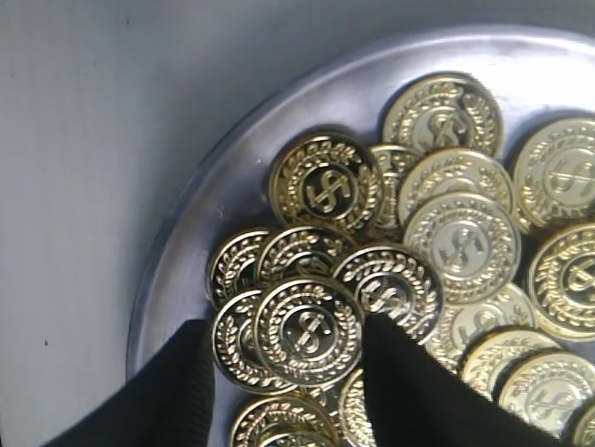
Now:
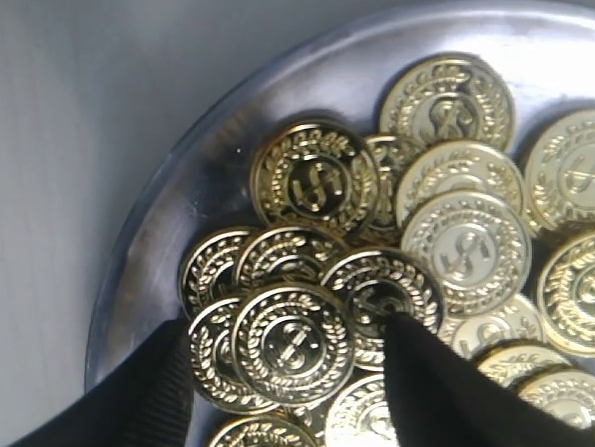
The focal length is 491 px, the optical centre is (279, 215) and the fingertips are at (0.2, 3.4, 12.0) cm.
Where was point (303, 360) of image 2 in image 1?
[317, 345]
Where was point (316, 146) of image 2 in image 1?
[327, 155]
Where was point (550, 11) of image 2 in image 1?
[531, 34]
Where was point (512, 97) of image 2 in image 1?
[500, 109]
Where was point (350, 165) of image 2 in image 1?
[357, 171]
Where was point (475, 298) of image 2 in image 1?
[471, 287]
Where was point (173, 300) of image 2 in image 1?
[202, 293]
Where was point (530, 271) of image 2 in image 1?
[520, 263]
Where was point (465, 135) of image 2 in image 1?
[459, 143]
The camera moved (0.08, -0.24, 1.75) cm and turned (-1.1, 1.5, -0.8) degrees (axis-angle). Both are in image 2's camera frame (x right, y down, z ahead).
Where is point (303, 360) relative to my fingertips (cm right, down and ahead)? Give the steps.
In image 1: (317, 345)
Lens distortion: small
With the camera's turn undone = (317, 345) rotated by (1.1, -1.5, 0.8) degrees = (302, 335)
Shift in y = 335 - 360 = -25 px
Pixels from centre = 335 - 215 = 120 px
Depth = (focal length · move down - pixels from centre · move ahead) / shift = (491 · (-0.24) - 120 · 1.75) / (-25) = (-117.84 - 210) / (-25) = -327.84 / (-25) = 13.1 cm
Right of the camera = (x - centre x) · depth / focal length = (303 - 279) · 13.1 / 491 = 0.6 cm
Down from the camera = (y - centre y) · depth / focal length = (360 - 215) · 13.1 / 491 = 3.9 cm
Offset = (right, down, depth) - fingertips = (0.6, 3.9, 13.1) - (0.2, 3.4, 12.0) = (0.4, 0.5, 1.1) cm
Between the fingers? maybe
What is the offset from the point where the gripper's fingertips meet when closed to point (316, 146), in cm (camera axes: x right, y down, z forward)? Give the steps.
In image 1: (327, 155)
Lens distortion: small
With the camera's turn undone = (327, 155) rotated by (1.1, -1.5, 0.8) degrees = (315, 146)
Shift in x = 315 - 316 = -1 px, too small to triangulate
Depth by eye ≈ 12.8 cm
Right of the camera = (x - centre x) · depth / focal length = (316 - 279) · 12.8 / 491 = 1.0 cm
Down from the camera = (y - centre y) · depth / focal length = (146 - 215) · 12.8 / 491 = -1.8 cm
Offset = (right, down, depth) - fingertips = (1.0, -1.8, 12.8) - (0.2, 3.4, 12.0) = (0.8, -5.2, 0.8) cm
Between the fingers? no
